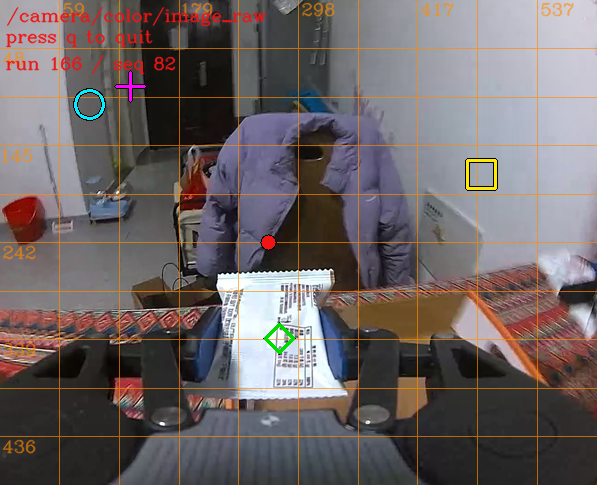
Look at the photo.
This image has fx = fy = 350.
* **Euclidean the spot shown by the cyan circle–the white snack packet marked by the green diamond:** 2.94 m
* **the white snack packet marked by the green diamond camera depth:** 0.13 m
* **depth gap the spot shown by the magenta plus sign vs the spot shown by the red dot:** 2.32 m
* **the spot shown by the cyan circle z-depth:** 2.26 m
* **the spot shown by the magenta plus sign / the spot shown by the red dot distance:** 3.49 m
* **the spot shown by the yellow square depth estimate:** 1.06 m
